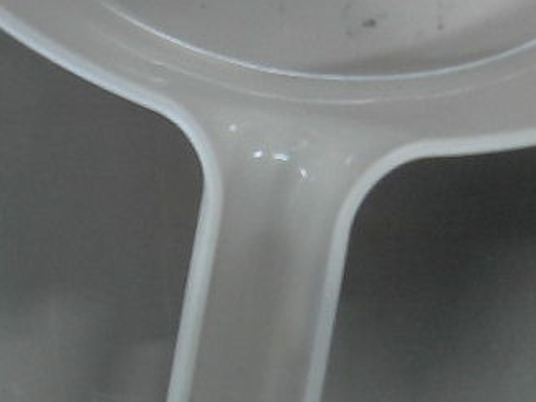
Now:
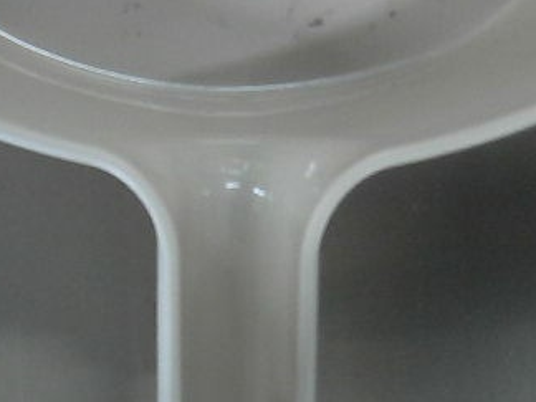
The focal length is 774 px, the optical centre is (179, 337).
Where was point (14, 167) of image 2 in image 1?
[51, 114]
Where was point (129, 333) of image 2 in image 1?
[161, 277]
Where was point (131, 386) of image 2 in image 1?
[162, 329]
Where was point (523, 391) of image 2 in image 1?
out of view
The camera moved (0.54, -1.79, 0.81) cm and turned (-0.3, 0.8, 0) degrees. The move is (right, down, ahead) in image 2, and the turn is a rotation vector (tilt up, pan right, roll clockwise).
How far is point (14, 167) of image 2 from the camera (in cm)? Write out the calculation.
In image 1: (51, 114)
Lens distortion: small
With the camera's turn undone = (51, 114) rotated by (0.3, -0.8, 0) degrees = (40, 109)
Disparity in y = 109 - 167 = -58 px
Pixels from centre = 109 - 337 = -228 px
Depth = (focal length * move down - pixels from centre * move ahead) / disparity = (774 * (-1.79) - (-228) * 0.81) / (-58) = (-1385.46 - (-184.68)) / (-58) = -1200.78 / (-58) = 20.7 cm
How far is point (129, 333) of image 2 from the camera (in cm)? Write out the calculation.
In image 1: (161, 277)
Lens distortion: small
With the camera's turn undone = (161, 277) rotated by (0.3, -0.8, 0) degrees = (150, 273)
Disparity in y = 273 - 333 = -60 px
Pixels from centre = 273 - 337 = -64 px
Depth = (focal length * move down - pixels from centre * move ahead) / disparity = (774 * (-1.79) - (-64) * 0.81) / (-60) = (-1385.46 - (-51.84)) / (-60) = -1333.62 / (-60) = 22.2 cm
